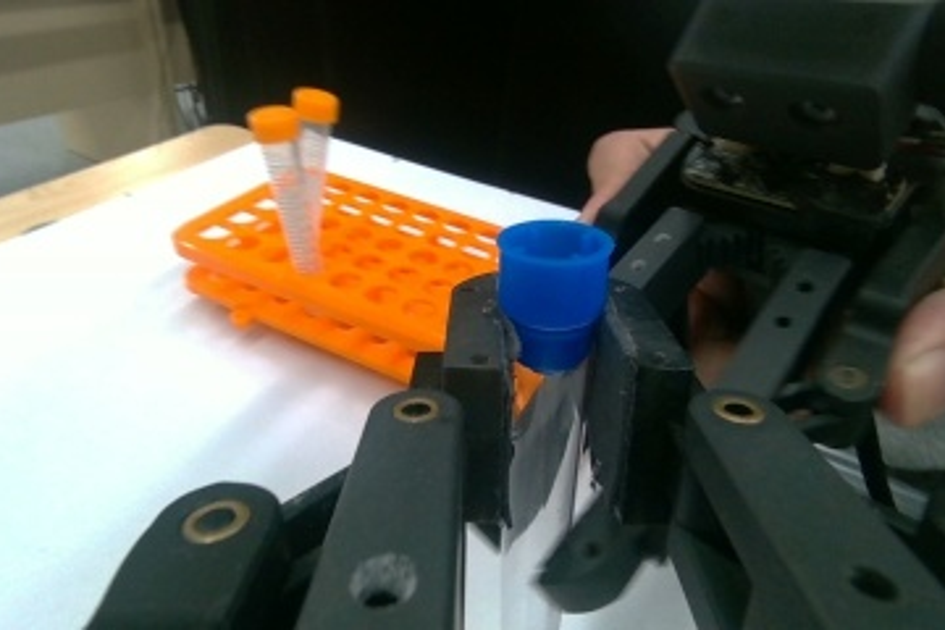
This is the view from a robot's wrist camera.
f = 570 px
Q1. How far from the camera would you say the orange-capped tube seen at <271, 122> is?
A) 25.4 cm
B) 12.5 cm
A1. A)

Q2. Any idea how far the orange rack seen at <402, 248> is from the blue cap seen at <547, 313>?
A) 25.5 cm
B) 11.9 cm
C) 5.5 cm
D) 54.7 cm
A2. A)

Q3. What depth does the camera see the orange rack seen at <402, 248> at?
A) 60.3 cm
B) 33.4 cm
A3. B)

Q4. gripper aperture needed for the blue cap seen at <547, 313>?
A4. 1.6 cm

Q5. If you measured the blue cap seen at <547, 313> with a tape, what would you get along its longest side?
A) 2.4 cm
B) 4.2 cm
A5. A)

